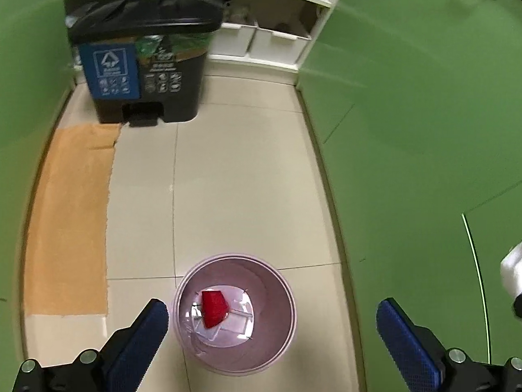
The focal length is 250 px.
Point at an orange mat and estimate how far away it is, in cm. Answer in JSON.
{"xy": [69, 221], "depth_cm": 51.8}
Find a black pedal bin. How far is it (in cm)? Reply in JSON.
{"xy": [144, 57], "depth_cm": 44.8}
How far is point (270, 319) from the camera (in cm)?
50.0
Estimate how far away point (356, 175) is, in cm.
62.1
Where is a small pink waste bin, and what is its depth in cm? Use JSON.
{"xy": [278, 348], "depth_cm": 41.4}
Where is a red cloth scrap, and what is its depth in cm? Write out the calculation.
Position in the image: (212, 308)
Edges: (200, 308), (230, 308)
Apparent size = 230 - 200 = 30 px
Actual size ≈ 6.6 cm
Distance from the camera = focal length × actual size / apparent size = 250 × 6.6 / 30 = 55.0 cm
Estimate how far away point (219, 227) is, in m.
0.650
